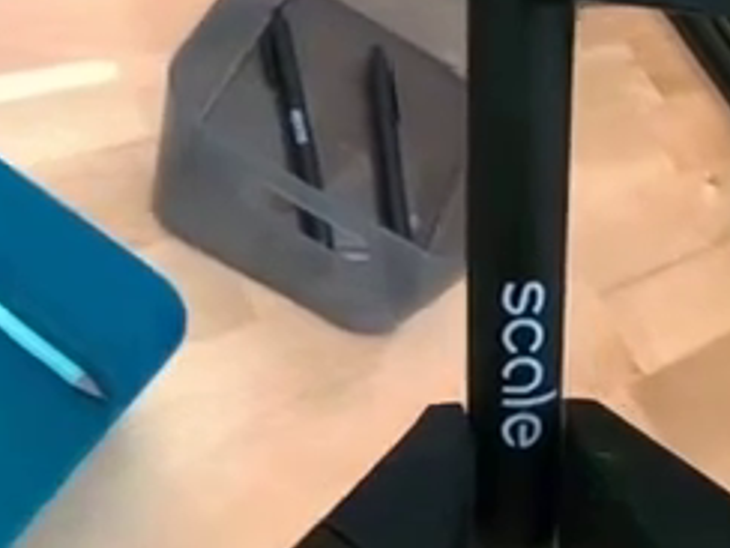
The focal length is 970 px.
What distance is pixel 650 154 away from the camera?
0.560 meters

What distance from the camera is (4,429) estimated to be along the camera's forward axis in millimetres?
348

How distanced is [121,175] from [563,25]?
35.2 cm

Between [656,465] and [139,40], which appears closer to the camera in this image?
[656,465]

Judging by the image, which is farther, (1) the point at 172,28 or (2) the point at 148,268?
(1) the point at 172,28

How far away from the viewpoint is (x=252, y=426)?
1.266 feet

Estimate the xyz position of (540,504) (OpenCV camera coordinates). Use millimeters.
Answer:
(18, 24, 99)

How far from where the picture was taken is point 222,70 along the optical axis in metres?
0.453

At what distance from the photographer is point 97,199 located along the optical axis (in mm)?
408

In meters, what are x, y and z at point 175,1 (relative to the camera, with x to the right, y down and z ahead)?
(-0.092, -0.133, 0.477)

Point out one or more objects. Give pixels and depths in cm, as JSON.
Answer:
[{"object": "grey bin", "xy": [219, 154], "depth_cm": 36.2}]

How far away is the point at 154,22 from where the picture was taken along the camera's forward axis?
465 mm

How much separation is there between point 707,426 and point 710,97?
0.238m

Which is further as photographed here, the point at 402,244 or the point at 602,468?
the point at 402,244

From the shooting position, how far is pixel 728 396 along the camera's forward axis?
492 millimetres

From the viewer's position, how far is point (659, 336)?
1.622 feet

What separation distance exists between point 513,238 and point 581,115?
1.584 ft

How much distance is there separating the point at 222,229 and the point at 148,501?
0.365 feet
